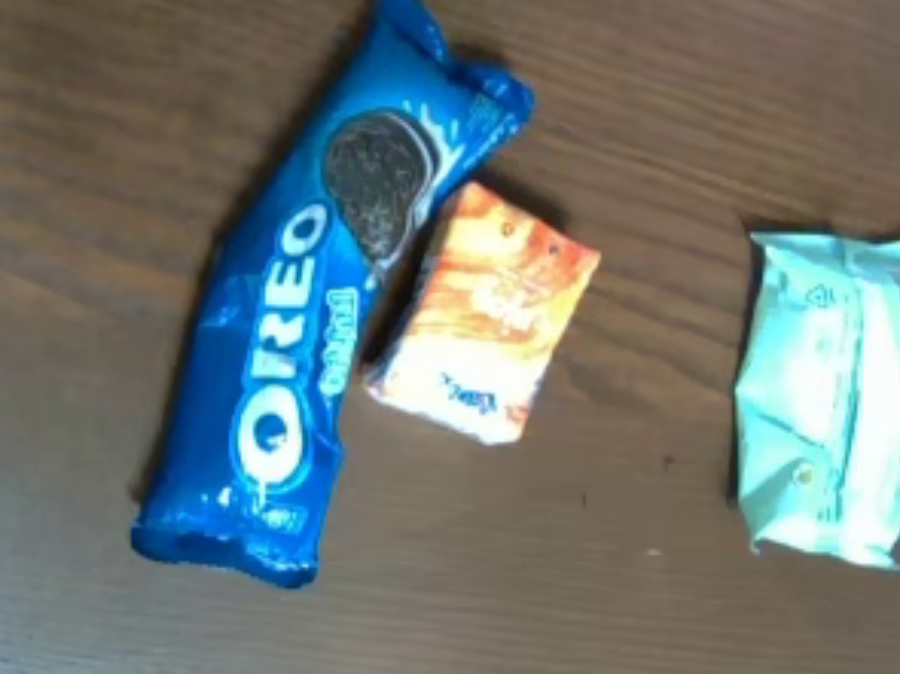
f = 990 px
Estimate the orange packet @ (504, 272)'s real width, not how big it looks in the image. (Unit: millimeters) No need to be exact.
Answer:
49
Whats the length of the orange packet @ (504, 272)
(Unit: millimeters) No need to be exact.
Answer:
71
Compare the blue Oreo pack @ (419, 117) with the mint-green packet @ (831, 370): which one is closer to the camera?
Answer:
blue Oreo pack
